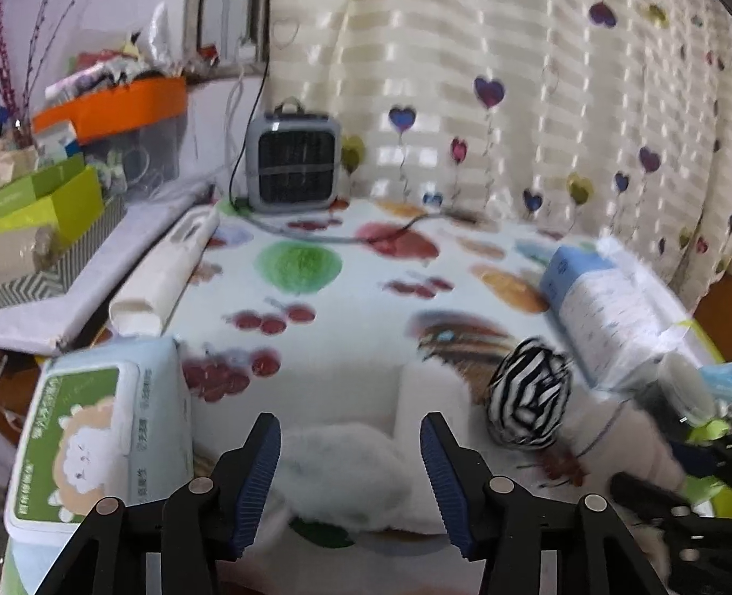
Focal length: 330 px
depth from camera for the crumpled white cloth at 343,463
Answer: about 13.3 cm
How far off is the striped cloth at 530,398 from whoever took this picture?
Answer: about 17.5 cm
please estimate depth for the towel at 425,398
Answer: about 17.6 cm
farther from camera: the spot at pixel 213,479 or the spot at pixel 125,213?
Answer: the spot at pixel 125,213
